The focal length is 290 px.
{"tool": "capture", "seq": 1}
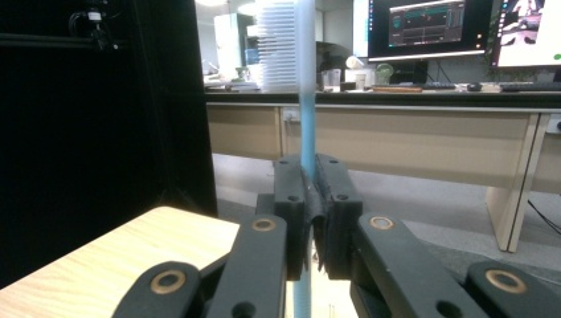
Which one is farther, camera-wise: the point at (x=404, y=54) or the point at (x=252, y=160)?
the point at (x=252, y=160)
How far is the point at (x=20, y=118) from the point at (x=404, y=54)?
1.8 meters
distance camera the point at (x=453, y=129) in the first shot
1.3 meters
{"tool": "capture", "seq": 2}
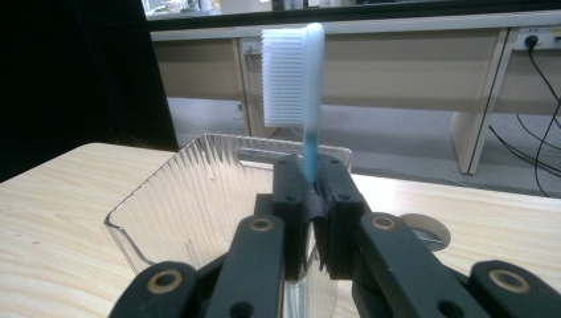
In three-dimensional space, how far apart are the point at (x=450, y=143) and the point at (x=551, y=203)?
1.6 meters
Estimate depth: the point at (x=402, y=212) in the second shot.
0.3 meters
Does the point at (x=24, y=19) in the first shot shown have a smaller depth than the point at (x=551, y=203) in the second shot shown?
nope
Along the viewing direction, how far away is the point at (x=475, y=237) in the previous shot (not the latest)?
1.5 meters
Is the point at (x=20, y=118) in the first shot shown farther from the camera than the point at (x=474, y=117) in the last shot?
nope
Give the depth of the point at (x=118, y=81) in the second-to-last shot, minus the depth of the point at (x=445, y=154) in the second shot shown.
-0.3 meters
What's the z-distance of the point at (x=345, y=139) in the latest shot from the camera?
1.8 meters
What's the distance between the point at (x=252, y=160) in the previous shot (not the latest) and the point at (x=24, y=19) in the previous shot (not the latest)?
2.0 meters
